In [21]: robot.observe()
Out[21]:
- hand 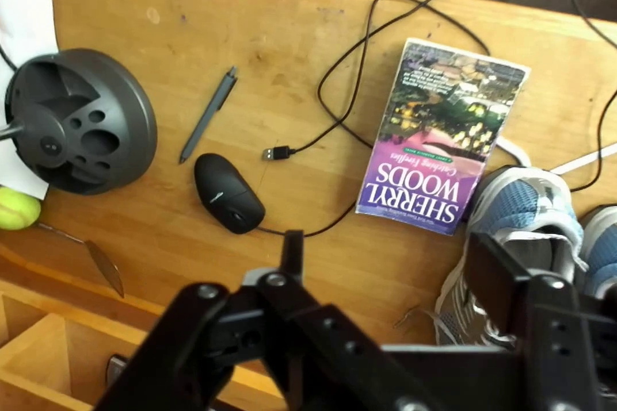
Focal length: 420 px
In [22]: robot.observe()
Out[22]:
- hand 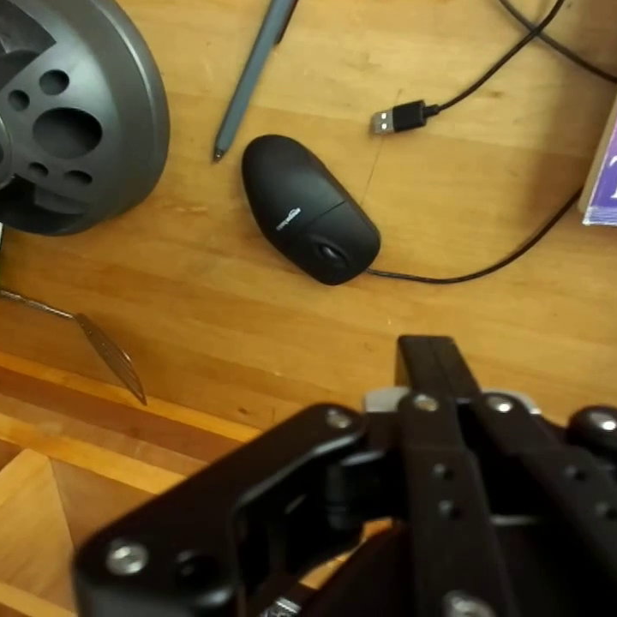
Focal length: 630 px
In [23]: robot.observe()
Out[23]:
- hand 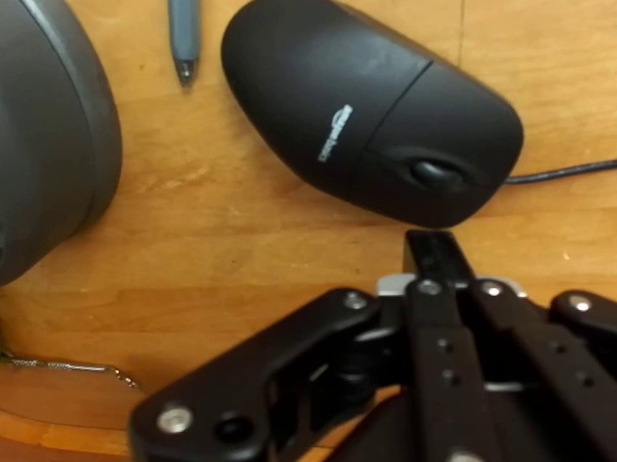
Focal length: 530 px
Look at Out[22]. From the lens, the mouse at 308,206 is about 38 centimeters away.
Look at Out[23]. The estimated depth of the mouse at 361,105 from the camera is 16 centimeters.
